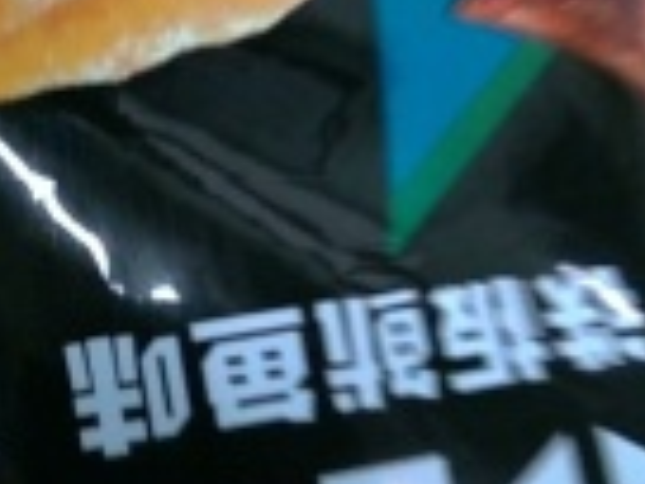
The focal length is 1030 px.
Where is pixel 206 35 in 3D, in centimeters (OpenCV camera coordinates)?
(-0.8, -1.3, 6.7)

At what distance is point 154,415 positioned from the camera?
5.6 cm

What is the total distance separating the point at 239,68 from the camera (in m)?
0.07

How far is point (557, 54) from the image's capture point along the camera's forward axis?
0.248ft

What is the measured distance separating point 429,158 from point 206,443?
0.02 m

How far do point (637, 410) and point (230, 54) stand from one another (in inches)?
1.31

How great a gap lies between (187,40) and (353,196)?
15 millimetres

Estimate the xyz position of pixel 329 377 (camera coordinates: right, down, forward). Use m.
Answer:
(0.000, 0.008, 0.058)

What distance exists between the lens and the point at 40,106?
0.06 m

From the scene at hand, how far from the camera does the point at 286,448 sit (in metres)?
0.06

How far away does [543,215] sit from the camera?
0.07m

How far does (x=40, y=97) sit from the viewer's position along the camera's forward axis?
0.06m

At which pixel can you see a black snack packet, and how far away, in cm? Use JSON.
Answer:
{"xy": [277, 453], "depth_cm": 5.6}

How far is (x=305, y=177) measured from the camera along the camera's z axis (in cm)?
6.4
